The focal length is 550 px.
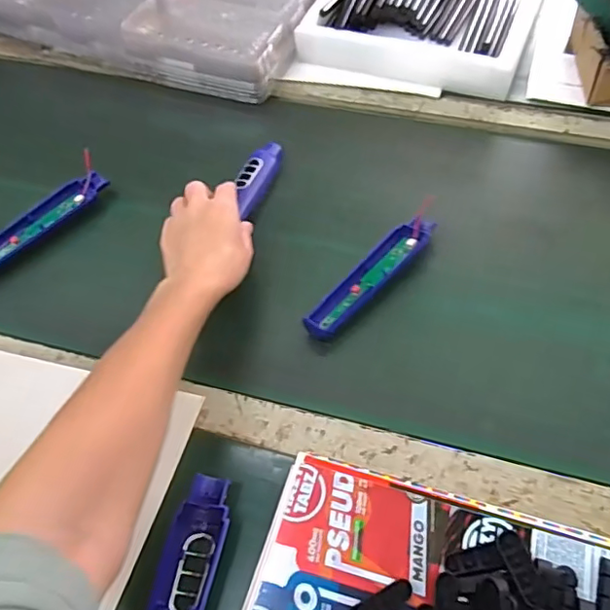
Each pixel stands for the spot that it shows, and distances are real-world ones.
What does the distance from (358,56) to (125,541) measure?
63.2 cm

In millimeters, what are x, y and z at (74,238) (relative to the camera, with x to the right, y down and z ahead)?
(-243, -72, 616)

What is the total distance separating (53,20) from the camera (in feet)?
2.367

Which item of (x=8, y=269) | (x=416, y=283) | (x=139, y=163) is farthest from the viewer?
(x=139, y=163)

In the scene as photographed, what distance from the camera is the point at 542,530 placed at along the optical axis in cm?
38.0

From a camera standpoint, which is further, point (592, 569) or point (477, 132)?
point (477, 132)

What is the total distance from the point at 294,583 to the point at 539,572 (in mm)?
164

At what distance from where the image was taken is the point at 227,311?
0.537 metres

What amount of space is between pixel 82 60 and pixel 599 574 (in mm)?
819

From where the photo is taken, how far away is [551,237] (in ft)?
1.719

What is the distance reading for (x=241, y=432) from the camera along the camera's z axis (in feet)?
1.510

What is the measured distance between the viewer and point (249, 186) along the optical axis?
60.3 cm

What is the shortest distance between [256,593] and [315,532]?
5.5 centimetres

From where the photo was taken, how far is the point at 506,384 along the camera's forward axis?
488mm

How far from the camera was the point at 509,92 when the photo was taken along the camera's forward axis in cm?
65.9

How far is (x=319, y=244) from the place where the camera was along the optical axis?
57.9cm

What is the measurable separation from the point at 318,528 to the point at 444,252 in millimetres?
278

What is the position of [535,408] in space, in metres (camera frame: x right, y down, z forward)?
(0.210, 0.093, 0.478)

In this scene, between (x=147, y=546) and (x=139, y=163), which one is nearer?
(x=147, y=546)

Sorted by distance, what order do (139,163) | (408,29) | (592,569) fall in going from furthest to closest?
(408,29) > (139,163) > (592,569)

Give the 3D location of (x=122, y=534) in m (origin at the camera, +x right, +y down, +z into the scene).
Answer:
(-0.103, 0.132, 0.333)

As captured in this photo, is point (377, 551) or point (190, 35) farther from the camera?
point (190, 35)

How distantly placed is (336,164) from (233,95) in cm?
18.6
